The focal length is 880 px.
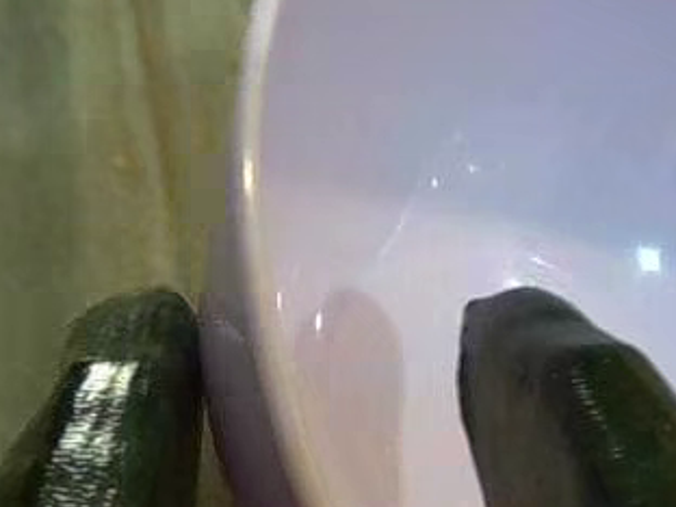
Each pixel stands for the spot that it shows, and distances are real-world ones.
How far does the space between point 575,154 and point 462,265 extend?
32 millimetres

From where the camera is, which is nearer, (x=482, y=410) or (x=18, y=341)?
(x=482, y=410)

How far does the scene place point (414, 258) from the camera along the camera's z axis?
149 millimetres

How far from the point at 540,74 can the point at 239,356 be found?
0.101 m

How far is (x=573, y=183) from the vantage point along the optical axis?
6.61 inches

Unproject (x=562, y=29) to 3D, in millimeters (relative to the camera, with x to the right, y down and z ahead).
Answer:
(38, -38, 157)

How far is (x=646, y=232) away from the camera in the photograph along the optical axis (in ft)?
0.568

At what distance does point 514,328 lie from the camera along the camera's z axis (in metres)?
0.089

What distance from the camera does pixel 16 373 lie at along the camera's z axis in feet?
0.408

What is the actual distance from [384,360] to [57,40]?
0.100m

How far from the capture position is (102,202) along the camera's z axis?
0.158 metres

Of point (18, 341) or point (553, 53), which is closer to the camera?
point (18, 341)

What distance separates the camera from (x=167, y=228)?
16.2 cm

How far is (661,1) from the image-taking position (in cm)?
15.9

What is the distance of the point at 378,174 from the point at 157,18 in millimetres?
95

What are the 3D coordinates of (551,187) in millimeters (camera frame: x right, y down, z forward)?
(39, -12, 166)

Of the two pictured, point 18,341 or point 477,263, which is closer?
point 18,341

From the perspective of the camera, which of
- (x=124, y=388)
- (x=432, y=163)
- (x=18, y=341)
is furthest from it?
(x=432, y=163)

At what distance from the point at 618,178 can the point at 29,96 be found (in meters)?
0.113

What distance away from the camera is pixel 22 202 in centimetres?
14.7

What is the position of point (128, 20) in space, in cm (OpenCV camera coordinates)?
(-4.9, -5.4, 20.4)

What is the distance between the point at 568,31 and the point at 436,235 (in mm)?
42

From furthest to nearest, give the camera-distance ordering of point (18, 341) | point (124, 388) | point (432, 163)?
point (432, 163)
point (18, 341)
point (124, 388)
